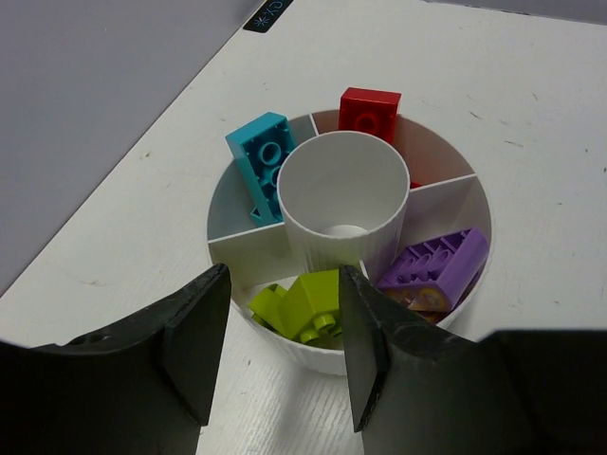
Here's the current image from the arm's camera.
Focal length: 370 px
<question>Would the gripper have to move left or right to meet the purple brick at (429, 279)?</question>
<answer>right</answer>
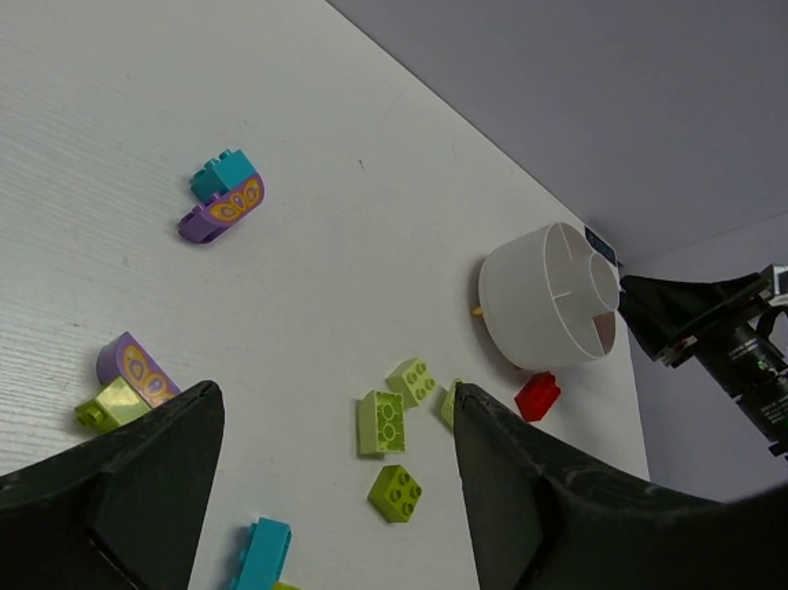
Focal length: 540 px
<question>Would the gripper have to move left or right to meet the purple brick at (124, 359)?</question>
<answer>left</answer>
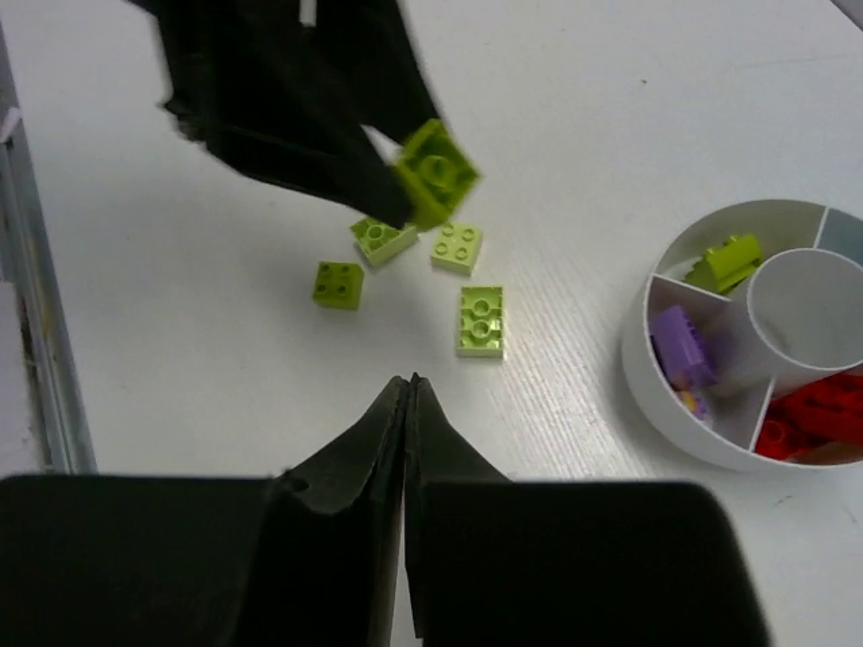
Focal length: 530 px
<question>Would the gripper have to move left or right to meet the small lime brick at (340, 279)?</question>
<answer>left</answer>
